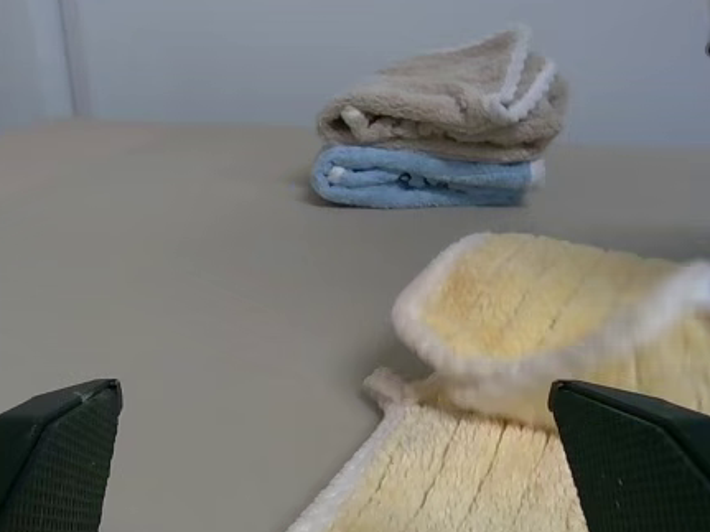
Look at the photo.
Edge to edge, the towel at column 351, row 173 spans 3.5 cm.
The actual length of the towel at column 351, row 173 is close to 14.7 cm.
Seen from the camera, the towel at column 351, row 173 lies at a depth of 46.2 cm.
